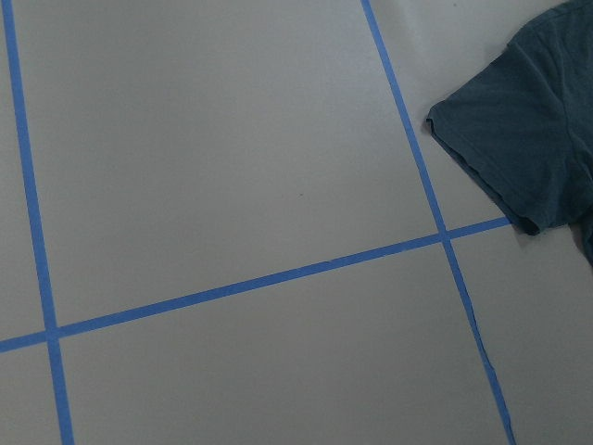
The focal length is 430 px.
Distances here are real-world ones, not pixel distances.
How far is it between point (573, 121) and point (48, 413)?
65.5 cm

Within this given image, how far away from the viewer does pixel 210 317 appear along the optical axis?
1.362ft

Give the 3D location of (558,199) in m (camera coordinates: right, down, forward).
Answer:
(0.305, -0.029, 0.501)

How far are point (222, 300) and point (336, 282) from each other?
11.6 cm

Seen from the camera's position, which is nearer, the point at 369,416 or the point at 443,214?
the point at 369,416

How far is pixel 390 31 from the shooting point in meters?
0.527

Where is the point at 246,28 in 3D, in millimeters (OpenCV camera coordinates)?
(-59, -226, 496)

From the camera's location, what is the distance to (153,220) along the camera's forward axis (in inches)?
16.85

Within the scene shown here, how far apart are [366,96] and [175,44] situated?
0.728 feet

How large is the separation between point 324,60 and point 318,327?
0.303 meters

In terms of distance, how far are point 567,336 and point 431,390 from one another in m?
0.171

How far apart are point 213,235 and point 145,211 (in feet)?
0.231

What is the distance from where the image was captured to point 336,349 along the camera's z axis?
1.400 ft

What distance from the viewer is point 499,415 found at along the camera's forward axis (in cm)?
43.7

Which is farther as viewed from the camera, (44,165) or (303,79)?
(303,79)

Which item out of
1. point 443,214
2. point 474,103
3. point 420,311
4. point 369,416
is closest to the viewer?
point 369,416

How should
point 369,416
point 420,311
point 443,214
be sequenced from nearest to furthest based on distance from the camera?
point 369,416, point 420,311, point 443,214

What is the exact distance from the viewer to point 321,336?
428mm

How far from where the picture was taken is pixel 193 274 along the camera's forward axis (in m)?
0.422

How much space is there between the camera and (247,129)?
1.532ft

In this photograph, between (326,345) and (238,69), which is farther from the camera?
(238,69)

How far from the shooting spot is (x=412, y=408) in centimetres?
42.5

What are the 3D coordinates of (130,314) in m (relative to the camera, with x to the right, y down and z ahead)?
(-0.156, 0.084, 0.404)
